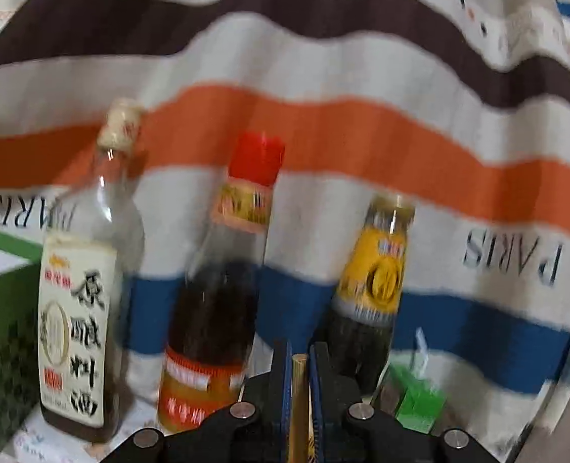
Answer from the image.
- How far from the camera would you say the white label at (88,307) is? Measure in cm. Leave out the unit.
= 16.7
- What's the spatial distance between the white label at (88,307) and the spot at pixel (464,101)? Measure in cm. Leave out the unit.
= 35.2
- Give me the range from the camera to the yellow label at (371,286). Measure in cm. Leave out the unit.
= 20.1
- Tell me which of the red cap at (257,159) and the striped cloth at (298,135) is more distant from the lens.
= striped cloth
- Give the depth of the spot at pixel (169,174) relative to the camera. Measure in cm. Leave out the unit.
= 20.6
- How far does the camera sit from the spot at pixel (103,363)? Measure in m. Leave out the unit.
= 0.172
